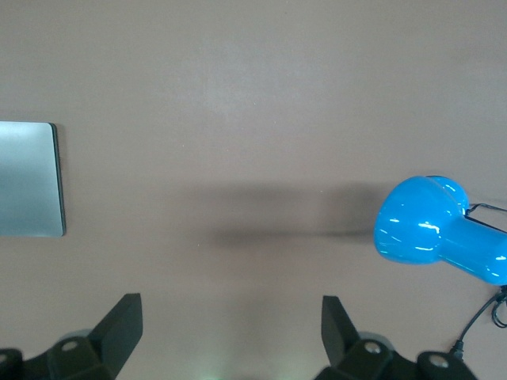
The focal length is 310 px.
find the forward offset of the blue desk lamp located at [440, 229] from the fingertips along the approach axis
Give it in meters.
approximately 0.163 m
